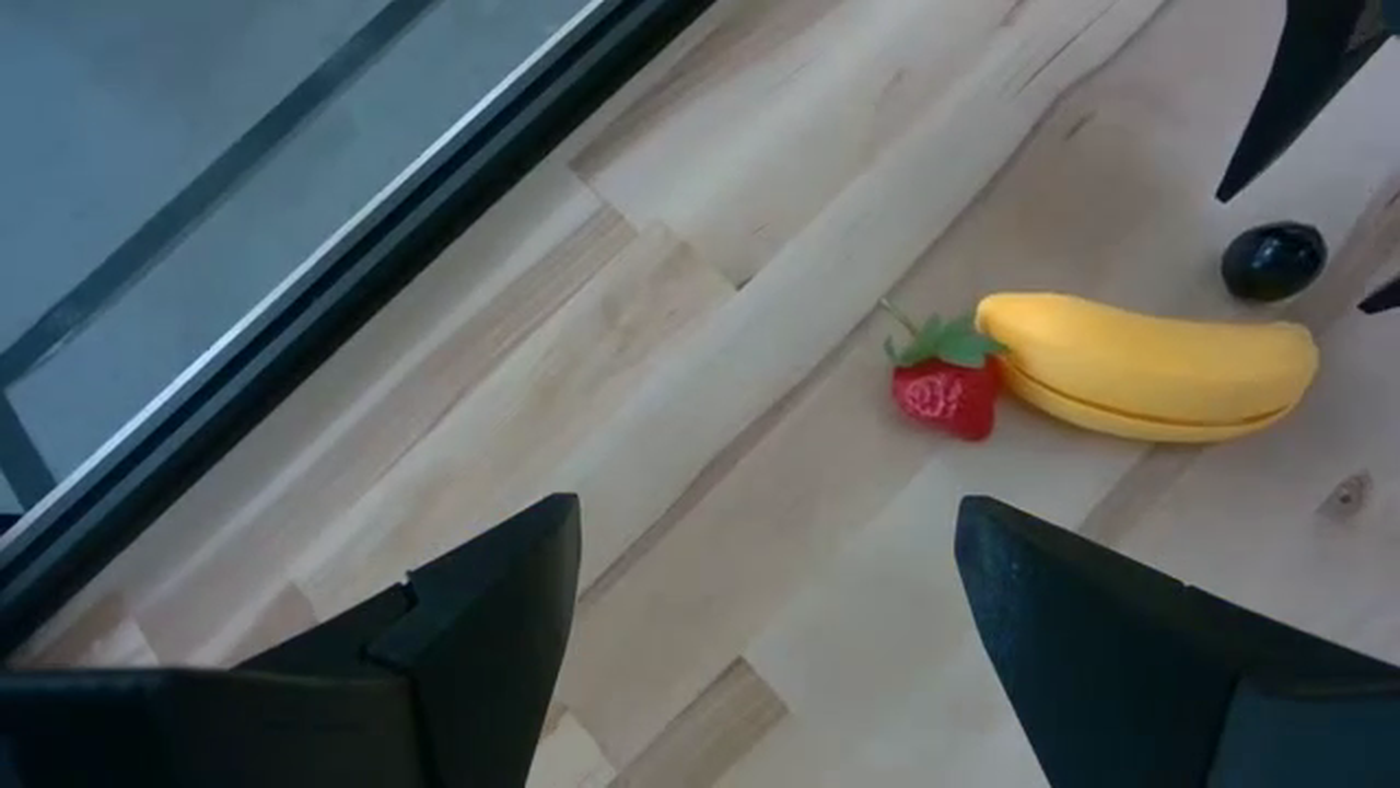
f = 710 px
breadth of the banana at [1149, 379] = 4 centimetres
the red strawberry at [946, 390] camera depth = 21 centimetres
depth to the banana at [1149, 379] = 20 centimetres
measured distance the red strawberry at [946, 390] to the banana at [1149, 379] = 5 centimetres
